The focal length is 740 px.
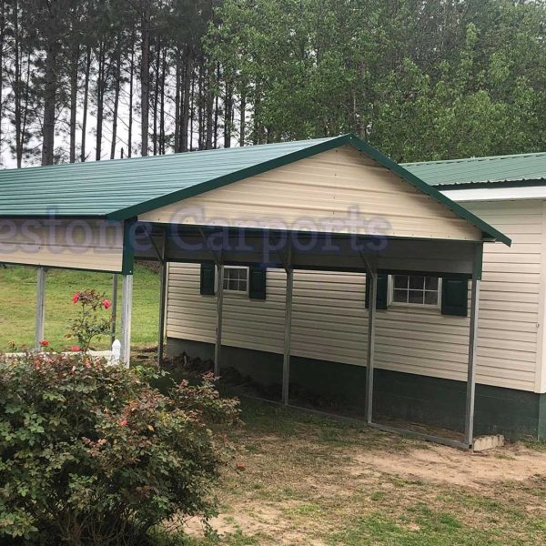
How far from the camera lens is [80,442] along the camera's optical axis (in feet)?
14.0

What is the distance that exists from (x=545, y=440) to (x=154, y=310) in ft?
50.5

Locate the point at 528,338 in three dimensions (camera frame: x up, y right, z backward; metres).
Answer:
(-0.84, 3.29, -9.52)

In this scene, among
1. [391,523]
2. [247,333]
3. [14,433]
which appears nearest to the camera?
[14,433]

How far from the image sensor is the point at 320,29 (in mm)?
28219

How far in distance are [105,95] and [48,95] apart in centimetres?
753

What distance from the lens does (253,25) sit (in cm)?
2989

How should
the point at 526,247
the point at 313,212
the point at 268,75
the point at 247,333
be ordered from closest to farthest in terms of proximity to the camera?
the point at 313,212 < the point at 526,247 < the point at 247,333 < the point at 268,75

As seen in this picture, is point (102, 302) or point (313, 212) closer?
point (102, 302)

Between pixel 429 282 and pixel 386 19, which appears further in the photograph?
pixel 386 19

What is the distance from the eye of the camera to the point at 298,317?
12.8m

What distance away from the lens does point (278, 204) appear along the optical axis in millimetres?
7445

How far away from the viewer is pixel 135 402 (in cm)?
443

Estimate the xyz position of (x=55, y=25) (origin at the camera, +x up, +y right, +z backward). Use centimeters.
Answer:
(977, -855, -2909)

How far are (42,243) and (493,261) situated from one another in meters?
5.92

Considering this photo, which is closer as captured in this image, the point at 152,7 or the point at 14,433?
the point at 14,433

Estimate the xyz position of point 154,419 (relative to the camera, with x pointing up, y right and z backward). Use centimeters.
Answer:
(-88, -72, -446)

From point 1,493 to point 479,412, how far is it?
7490 mm

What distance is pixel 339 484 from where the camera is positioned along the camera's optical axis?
729 centimetres

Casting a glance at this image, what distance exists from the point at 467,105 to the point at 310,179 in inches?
766

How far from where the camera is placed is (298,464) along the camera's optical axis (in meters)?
7.98

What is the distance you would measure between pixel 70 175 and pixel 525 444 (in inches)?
283

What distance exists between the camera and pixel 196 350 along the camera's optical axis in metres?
15.2
